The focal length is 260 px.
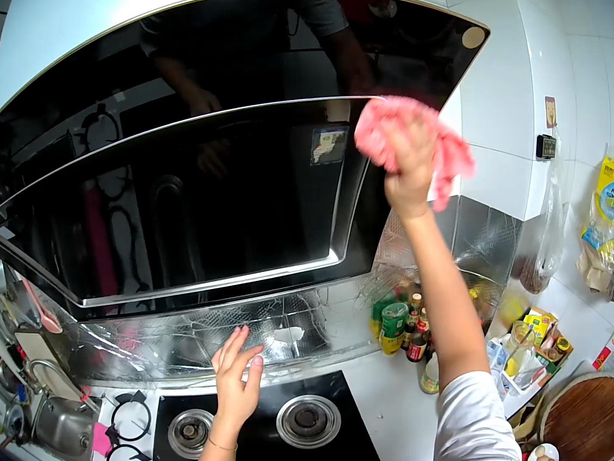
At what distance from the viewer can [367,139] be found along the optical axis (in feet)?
0.885

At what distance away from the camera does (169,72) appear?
50.3 centimetres

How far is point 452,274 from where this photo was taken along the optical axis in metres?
0.313

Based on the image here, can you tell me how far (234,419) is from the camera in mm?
300

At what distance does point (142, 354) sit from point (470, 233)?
1.235 meters

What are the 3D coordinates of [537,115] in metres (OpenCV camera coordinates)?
(0.531, -0.269, 0.364)

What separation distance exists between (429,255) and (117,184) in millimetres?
1220

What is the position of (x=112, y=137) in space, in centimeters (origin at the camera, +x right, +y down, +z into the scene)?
(-83.5, -40.2, 81.0)

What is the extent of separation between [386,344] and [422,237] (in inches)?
24.46

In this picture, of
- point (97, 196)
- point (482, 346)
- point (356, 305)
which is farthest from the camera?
point (97, 196)

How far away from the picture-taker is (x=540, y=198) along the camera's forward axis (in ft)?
1.534

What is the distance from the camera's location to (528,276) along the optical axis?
20.60 inches

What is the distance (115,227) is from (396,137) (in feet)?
3.981

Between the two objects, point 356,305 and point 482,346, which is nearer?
point 482,346

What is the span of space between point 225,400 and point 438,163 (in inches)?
17.83

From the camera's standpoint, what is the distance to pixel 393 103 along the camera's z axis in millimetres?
241

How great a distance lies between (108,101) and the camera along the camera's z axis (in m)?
0.755

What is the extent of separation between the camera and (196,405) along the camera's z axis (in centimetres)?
70.9

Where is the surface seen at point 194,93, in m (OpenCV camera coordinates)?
(-0.260, -0.316, 0.490)

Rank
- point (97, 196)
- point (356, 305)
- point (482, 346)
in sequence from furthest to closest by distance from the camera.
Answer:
point (97, 196) > point (356, 305) > point (482, 346)

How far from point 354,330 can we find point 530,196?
0.710 m
